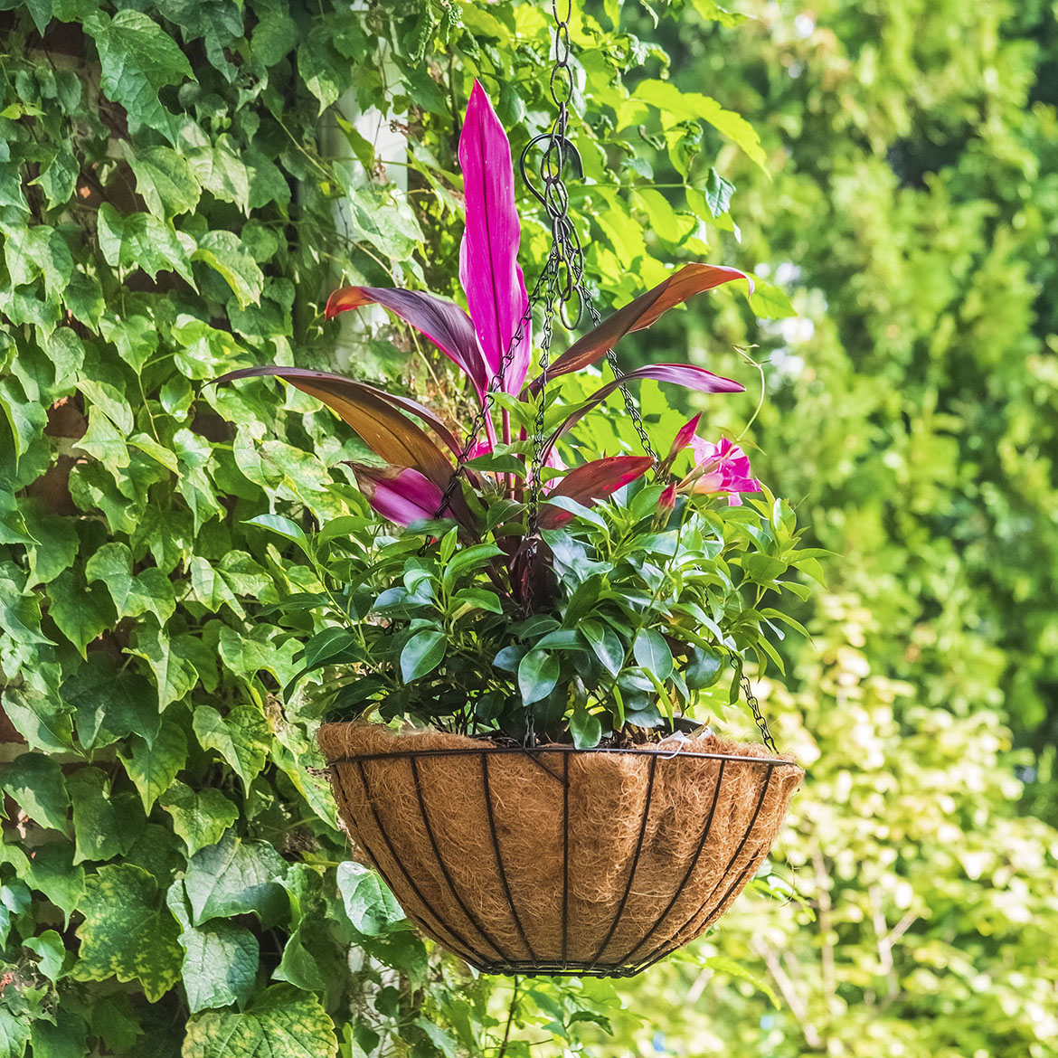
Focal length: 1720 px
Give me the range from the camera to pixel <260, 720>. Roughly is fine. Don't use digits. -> one hundred sixty-five centimetres
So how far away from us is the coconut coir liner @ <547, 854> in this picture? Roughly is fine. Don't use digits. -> one hundred twenty-three centimetres
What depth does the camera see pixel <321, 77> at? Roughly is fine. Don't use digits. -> one hundred seventy-one centimetres
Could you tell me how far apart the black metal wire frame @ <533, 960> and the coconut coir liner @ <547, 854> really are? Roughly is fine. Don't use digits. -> twelve centimetres
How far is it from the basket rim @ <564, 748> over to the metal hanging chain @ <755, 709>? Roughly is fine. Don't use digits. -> twenty-two centimetres
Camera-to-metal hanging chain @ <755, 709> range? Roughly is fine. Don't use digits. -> one hundred thirty-seven centimetres
